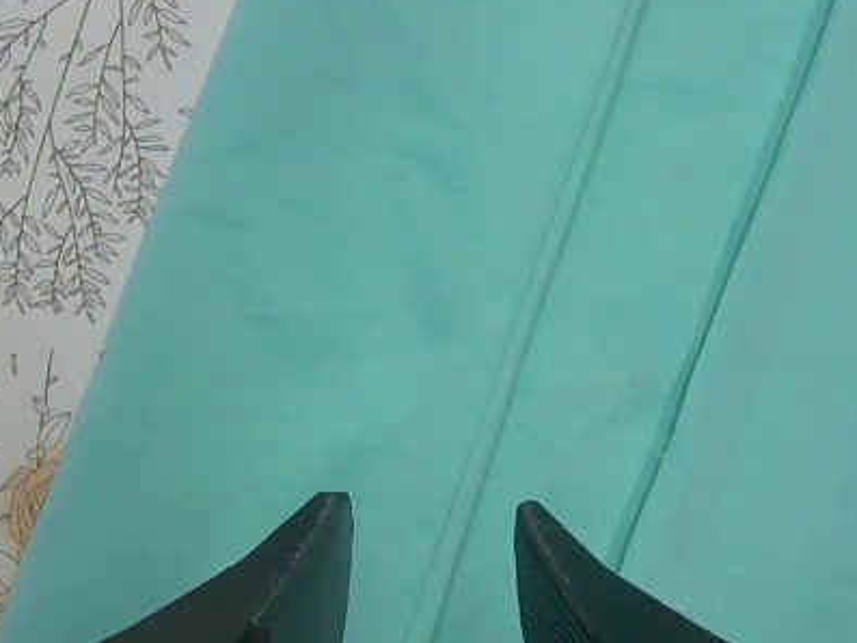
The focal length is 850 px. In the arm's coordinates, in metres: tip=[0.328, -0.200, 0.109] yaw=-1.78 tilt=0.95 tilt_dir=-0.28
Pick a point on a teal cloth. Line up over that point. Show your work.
Teal cloth: pixel (607, 206)
Going straight down, the gripper lands at: (400, 499)
Offset right in the picture ~ 0.060 m
Offset up in the picture ~ 0.086 m
Picture right, in the arm's axes = (cos(yaw), sin(yaw)) = (cos(-1.78), sin(-1.78)) = (-0.208, -0.978)
Picture up, in the arm's axes = (-sin(yaw), cos(yaw)) = (0.978, -0.208)
Move = offset right * picture right + offset up * picture up = 0.060 * (-0.208, -0.978) + 0.086 * (0.978, -0.208) = (0.072, -0.077) m
New position = tip + move = (0.328, -0.200) + (0.072, -0.077) = (0.400, -0.277) m
Length of the move = sqrt(0.072**2 + (-0.077)**2) = 0.105 m
Lined up to begin with (within 0.02 m)? 0.105 >= 0.02, so no
